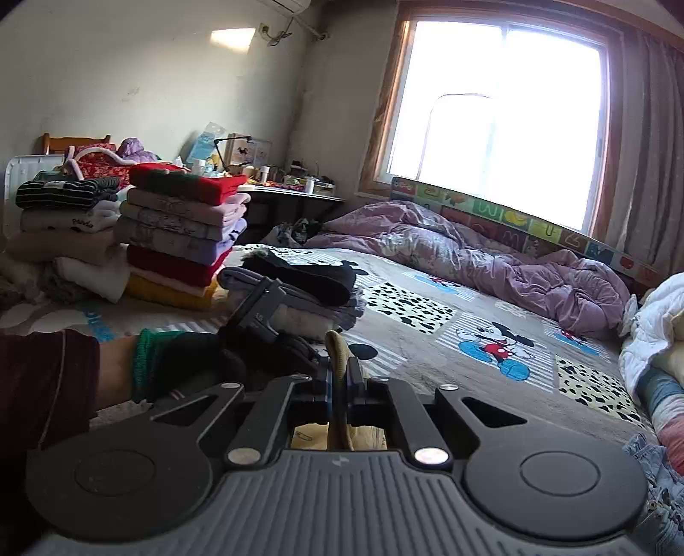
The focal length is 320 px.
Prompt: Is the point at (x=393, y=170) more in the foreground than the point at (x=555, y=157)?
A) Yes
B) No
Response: B) No

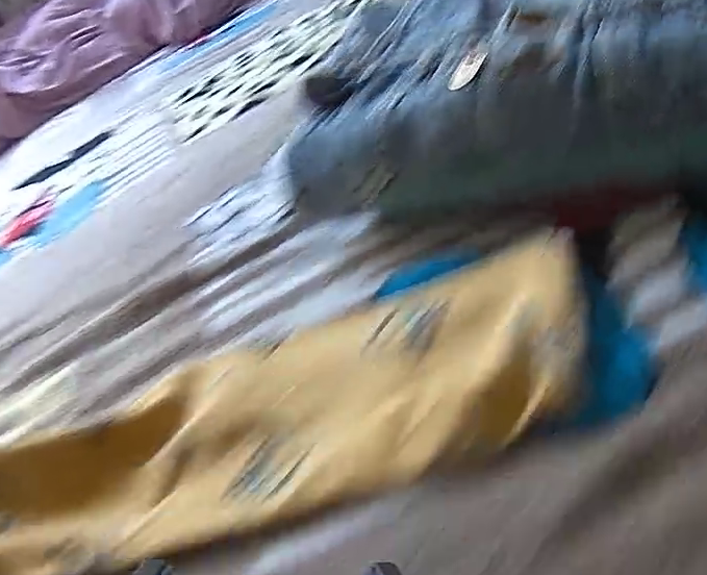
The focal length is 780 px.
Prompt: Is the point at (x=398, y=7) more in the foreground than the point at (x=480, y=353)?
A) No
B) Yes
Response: A) No

